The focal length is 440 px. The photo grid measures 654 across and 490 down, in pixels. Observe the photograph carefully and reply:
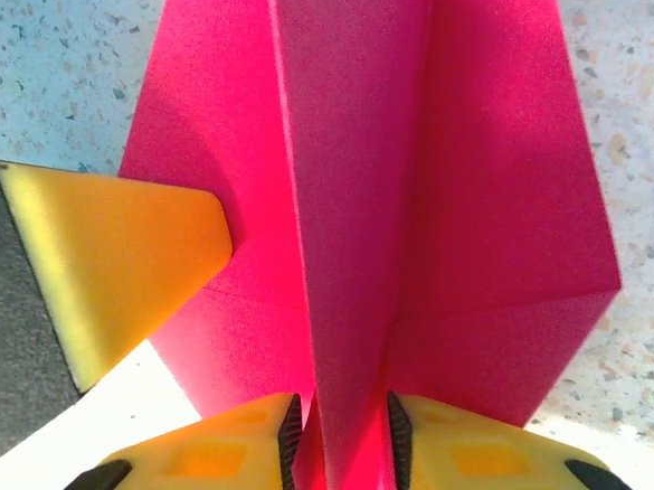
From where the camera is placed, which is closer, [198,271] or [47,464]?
[198,271]

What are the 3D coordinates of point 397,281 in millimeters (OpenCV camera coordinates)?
(15, 8, 91)

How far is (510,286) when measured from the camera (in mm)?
88

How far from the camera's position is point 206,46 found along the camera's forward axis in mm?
91

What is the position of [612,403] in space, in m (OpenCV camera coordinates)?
(0.062, 0.035, 0.092)

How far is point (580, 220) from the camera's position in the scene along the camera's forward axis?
8.5 centimetres

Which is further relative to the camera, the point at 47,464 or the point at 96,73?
the point at 47,464

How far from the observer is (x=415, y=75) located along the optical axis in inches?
3.23

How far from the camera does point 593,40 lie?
83 mm

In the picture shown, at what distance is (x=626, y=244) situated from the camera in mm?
87

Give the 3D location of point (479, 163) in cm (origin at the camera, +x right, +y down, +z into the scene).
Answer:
(3.0, -1.6, 8.6)

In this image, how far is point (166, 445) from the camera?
6.8 cm

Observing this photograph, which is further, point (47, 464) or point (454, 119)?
point (47, 464)

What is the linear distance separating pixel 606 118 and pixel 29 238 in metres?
0.102

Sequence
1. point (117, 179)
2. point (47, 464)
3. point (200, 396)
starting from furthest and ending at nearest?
point (47, 464), point (200, 396), point (117, 179)

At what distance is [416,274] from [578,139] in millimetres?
41

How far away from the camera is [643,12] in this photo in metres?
0.080

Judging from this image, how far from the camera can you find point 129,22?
12.0 cm

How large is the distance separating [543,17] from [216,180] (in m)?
0.072

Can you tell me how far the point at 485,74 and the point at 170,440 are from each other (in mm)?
86

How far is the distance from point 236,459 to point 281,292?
0.038 meters

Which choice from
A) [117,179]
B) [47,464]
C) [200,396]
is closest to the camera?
[117,179]
